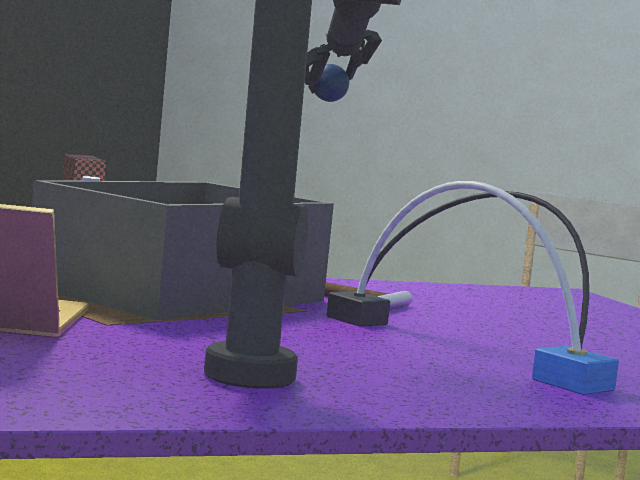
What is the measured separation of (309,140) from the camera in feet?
19.231

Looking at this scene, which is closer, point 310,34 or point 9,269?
point 9,269

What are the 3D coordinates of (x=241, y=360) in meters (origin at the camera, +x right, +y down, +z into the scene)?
(-0.093, 0.143, 1.481)

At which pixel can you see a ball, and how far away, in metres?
(332, 83), 1.848 metres

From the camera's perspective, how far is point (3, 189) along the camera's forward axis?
5.483 metres

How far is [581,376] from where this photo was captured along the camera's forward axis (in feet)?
5.352

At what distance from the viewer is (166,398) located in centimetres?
139.9

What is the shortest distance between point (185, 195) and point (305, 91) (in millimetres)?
3660

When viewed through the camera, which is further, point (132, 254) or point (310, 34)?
point (310, 34)

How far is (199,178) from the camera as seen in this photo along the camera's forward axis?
6.215m

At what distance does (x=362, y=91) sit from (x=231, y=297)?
425.8cm

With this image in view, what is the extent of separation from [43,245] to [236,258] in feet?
0.835

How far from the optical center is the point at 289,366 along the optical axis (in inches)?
59.29

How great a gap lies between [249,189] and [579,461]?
7.439ft

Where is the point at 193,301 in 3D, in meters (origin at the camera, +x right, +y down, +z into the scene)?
(-0.191, 0.093, 1.889)

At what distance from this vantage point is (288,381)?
150.9cm

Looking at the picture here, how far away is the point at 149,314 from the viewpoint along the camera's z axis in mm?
1843
